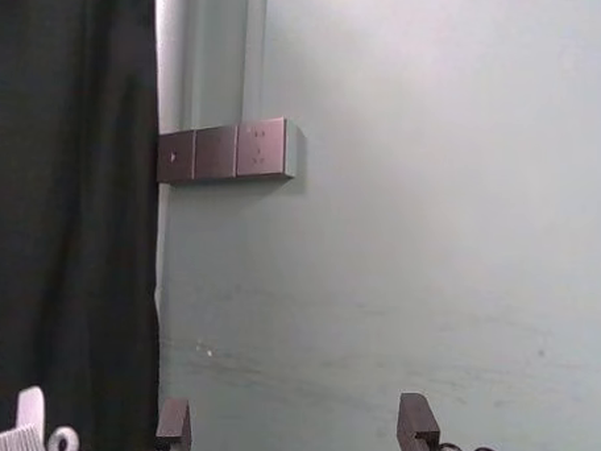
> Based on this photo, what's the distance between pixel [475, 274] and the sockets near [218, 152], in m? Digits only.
0.425
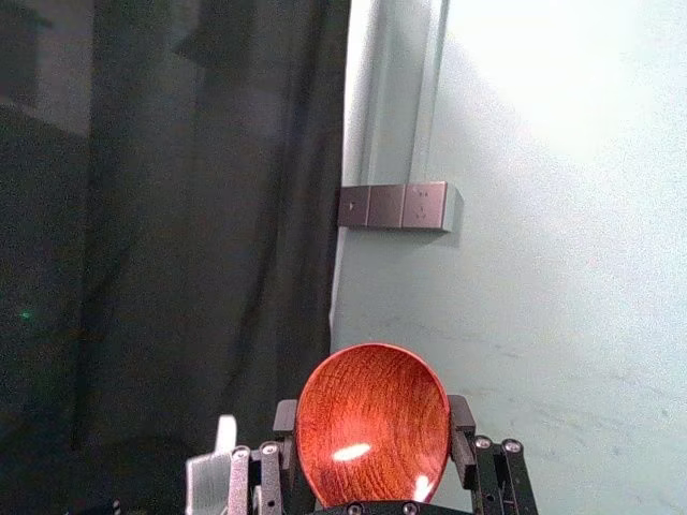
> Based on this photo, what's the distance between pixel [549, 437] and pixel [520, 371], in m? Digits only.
0.103
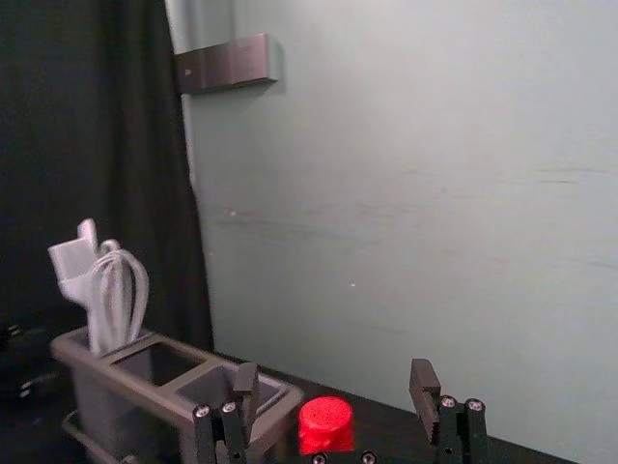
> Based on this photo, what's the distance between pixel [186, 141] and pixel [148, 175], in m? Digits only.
0.127
